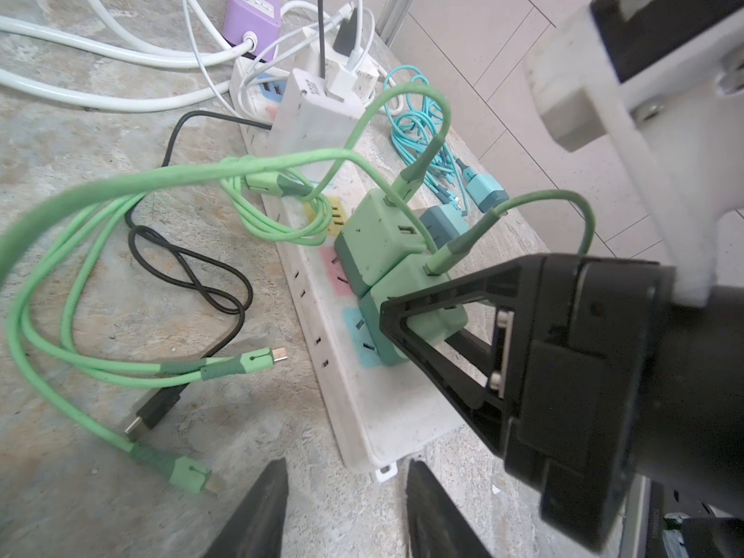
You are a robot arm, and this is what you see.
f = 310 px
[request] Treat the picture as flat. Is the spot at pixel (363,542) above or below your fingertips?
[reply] below
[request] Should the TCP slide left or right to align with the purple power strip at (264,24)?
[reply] left
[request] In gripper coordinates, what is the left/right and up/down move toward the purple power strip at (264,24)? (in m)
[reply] left by 0.073 m, up by 0.171 m
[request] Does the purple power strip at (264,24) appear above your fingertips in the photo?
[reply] yes
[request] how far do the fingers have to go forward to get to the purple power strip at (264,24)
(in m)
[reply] 0.310 m
